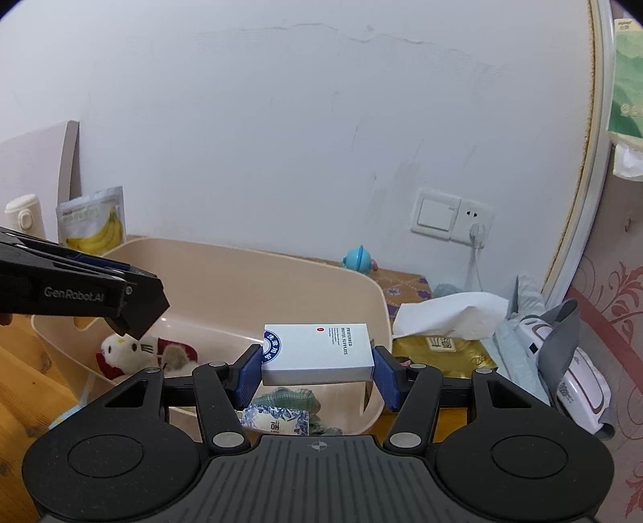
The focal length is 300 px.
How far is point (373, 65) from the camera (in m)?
0.421
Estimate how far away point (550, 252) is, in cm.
55.9
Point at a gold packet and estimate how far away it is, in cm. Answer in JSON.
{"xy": [456, 356], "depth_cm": 28.8}
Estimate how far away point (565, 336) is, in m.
0.372
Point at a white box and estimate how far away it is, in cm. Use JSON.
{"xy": [324, 353], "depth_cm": 14.1}
